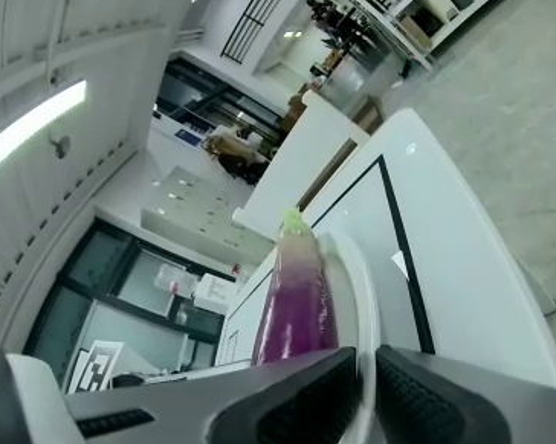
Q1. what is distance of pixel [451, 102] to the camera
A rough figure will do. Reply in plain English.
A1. The estimated depth of pixel [451, 102] from the camera is 1.14m.

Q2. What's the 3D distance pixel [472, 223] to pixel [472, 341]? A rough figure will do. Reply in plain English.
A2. Pixel [472, 341] lies at a distance from pixel [472, 223] of about 0.06m.

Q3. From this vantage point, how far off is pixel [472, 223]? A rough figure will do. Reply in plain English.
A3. The scene depth at pixel [472, 223] is 0.09m.

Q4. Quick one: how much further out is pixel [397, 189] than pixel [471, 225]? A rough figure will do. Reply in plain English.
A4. In this image, pixel [397, 189] is behind pixel [471, 225] by roughly 0.07m.

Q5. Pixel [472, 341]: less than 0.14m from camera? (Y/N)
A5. Y

